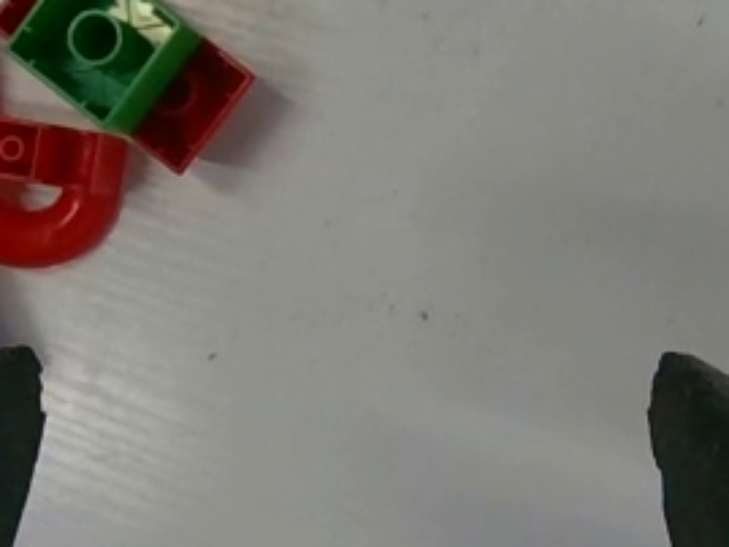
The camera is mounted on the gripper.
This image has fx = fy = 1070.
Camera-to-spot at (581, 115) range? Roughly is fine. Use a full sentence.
Relative to the camera, the spot at (581, 115) sits at a depth of 28cm.
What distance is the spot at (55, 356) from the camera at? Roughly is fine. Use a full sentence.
The spot at (55, 356) appears at a camera distance of 29cm.
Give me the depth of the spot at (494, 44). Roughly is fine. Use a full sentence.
Relative to the camera, the spot at (494, 44) sits at a depth of 28cm.
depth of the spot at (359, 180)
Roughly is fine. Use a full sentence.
The camera depth at the spot at (359, 180) is 28cm.
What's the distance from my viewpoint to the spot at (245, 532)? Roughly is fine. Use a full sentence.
The spot at (245, 532) lies at roughly 29cm from the camera.
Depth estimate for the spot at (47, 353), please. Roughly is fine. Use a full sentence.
From where the picture was taken, the spot at (47, 353) is about 29cm away.
